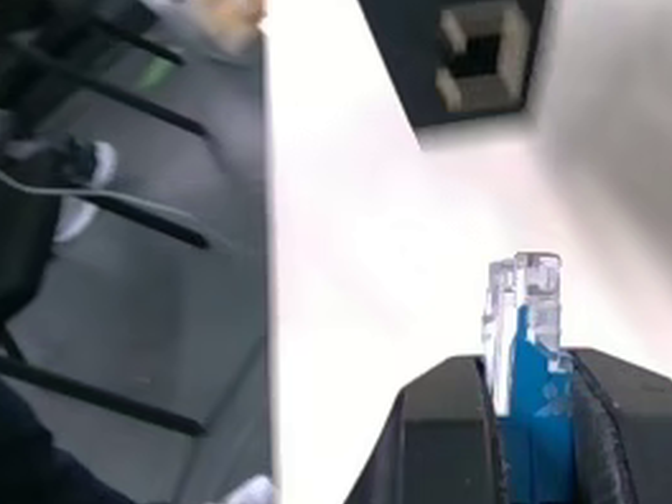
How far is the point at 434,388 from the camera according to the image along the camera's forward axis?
83 millimetres

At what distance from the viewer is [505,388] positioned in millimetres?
87

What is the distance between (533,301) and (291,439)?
0.201m

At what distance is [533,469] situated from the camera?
80 mm

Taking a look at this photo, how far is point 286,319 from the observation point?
32.3 centimetres

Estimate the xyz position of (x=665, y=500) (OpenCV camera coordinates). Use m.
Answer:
(0.023, 0.017, 0.066)

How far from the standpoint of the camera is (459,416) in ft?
0.251

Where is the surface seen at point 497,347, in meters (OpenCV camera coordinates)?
(0.015, 0.009, 0.092)

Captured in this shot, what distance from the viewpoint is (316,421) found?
0.287 metres

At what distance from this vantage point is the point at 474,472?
70 mm

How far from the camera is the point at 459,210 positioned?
30.4cm

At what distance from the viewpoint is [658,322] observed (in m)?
0.231

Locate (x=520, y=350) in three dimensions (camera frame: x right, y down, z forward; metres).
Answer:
(0.017, 0.009, 0.090)
